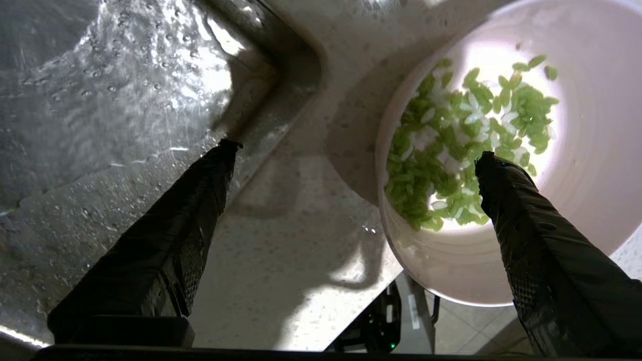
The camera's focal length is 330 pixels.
Identify whichever of the surface at column 477, row 234 and the surface at column 303, row 319 lies farther from the camera. Answer in JSON.
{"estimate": "surface at column 303, row 319"}
Tell me how far into the scene the surface at column 121, row 209 sits, measured from the camera. (in centimetres) Answer in JSON.
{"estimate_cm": 37.4}
Say whether the surface at column 241, row 262 sits closer to the lens than the surface at column 189, row 142 does. Answer in JSON.
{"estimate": true}
Estimate the distance from the camera to the surface at column 574, row 47. (in centimetres) Answer in JSON.
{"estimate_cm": 12.6}
What distance separates the surface at column 276, row 320 from the camera? (in centimetres) Answer in JSON.
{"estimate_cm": 18.8}
Taking depth into account, what's the distance between the surface at column 477, row 234 and the surface at column 303, row 319? (in centimetres) Answer in JSON.
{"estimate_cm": 10.8}
Using depth, how far is the surface at column 121, row 209 from the surface at column 276, row 320? (in centimetres) Answer in JSON.
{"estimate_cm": 28.1}
How far from the surface at column 189, row 142 is the surface at column 574, row 47? (in centimetres) Answer in JSON.
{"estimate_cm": 33.2}
